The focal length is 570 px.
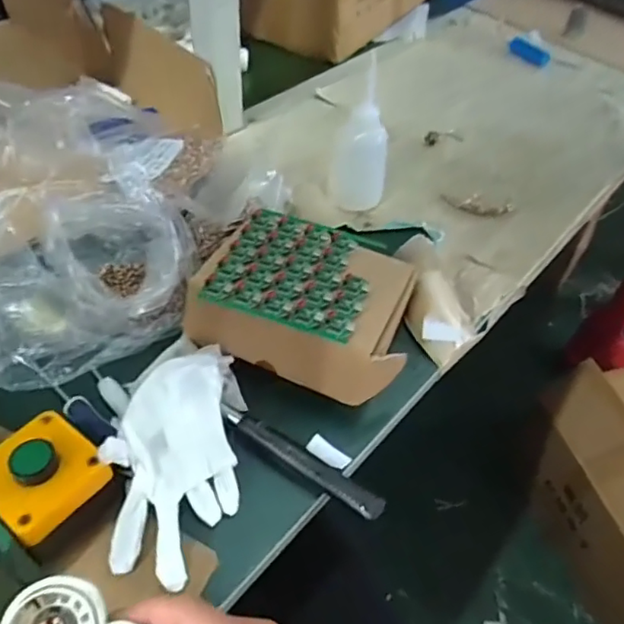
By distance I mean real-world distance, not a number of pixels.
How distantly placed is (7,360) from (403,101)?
69.3 centimetres

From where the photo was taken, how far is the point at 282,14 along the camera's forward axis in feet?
2.938

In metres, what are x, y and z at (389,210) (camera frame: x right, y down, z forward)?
(0.088, -0.116, 0.654)

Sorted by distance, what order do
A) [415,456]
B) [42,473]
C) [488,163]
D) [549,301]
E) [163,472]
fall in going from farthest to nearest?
[549,301] > [415,456] > [488,163] > [163,472] > [42,473]

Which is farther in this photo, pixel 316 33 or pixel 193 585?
pixel 316 33

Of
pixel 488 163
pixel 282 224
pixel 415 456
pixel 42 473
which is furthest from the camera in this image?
pixel 415 456

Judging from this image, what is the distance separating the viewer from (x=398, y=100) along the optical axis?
90.5 centimetres

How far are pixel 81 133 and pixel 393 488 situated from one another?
0.890 m

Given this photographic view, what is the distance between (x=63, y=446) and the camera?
0.391m

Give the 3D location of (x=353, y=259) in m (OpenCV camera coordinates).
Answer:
(0.036, -0.046, 0.499)

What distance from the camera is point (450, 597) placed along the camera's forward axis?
3.559ft

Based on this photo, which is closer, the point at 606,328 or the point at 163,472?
the point at 163,472

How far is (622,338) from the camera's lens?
126.8 cm

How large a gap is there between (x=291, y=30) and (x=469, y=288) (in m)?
0.559

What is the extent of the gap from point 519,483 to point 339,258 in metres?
0.973

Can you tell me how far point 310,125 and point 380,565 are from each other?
80.0 cm

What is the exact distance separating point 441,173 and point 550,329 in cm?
94.5

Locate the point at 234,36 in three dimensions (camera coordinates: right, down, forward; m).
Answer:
(-0.089, -0.318, 0.662)

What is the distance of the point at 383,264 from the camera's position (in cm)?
50.7

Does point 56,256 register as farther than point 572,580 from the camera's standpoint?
No

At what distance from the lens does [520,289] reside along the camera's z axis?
0.591 meters

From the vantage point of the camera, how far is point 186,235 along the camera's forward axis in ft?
1.724

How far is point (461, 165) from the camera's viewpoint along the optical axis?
684 millimetres
